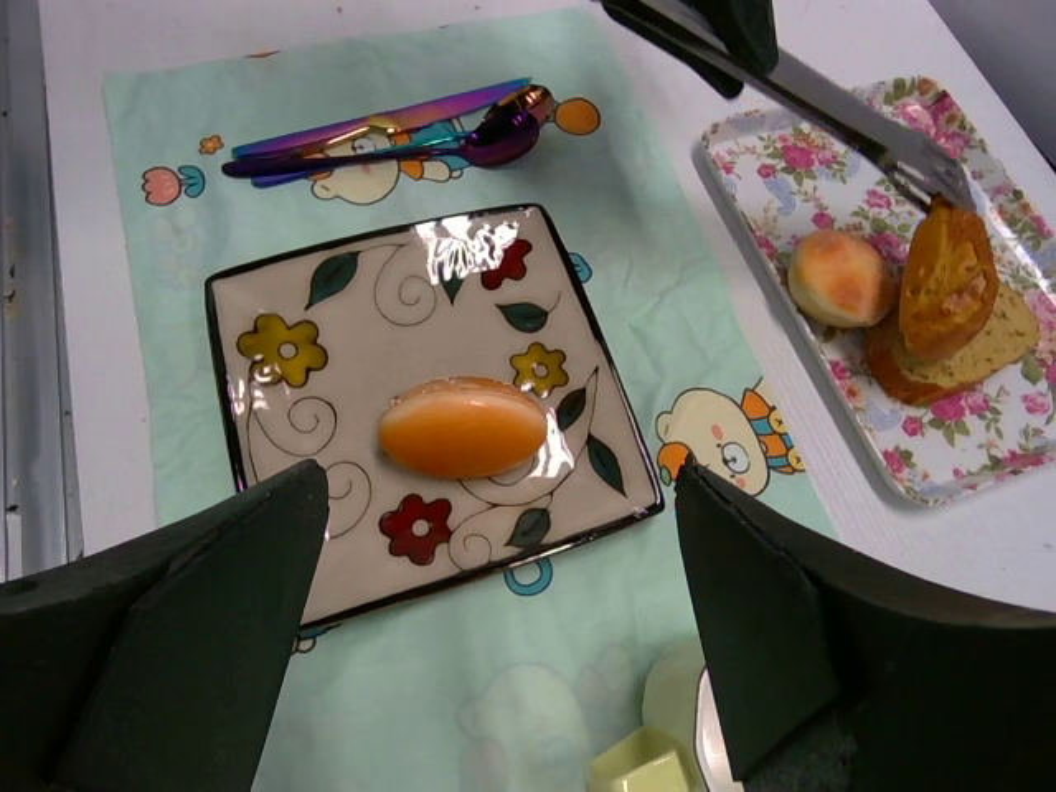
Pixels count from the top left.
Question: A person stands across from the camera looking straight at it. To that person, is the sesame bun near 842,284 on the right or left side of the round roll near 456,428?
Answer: Left.

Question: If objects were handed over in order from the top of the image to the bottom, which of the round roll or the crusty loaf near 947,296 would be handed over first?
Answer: The crusty loaf.

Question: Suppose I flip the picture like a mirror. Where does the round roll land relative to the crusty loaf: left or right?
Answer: Right.

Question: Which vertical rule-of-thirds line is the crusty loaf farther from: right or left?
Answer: Left.

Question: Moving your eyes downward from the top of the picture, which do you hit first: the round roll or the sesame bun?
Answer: The sesame bun.

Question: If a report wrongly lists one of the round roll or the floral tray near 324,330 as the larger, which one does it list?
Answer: The round roll.

